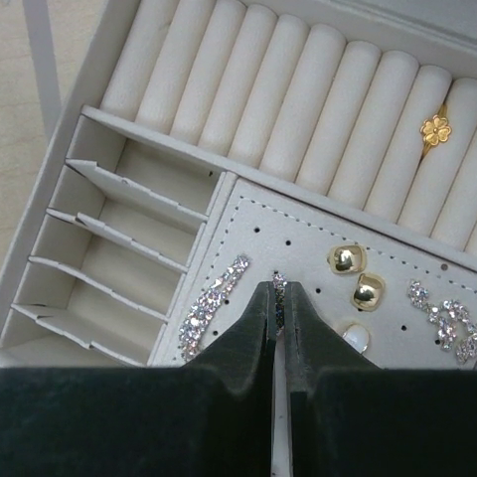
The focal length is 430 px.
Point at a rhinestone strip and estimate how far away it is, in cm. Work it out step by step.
Pixel: (211, 298)
Edge pixels: (181, 353), (236, 256)
Size in the image = √((236 - 181)² + (353 - 256)²) = 112 px
True size ≈ 4.0 cm
Depth = focal length · true size / size in the image = 430 · 4.0 / 112 = 15.4 cm
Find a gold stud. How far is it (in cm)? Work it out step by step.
Pixel: (369, 290)
Edge pixels: (362, 310), (375, 275)
Size in the image = √((375 - 362)² + (310 - 275)²) = 37 px
True size ≈ 1.3 cm
Depth = focal length · true size / size in the image = 430 · 1.3 / 37 = 15.1 cm
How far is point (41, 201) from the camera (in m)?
0.16
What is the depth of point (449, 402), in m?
0.03
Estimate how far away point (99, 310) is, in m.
0.20
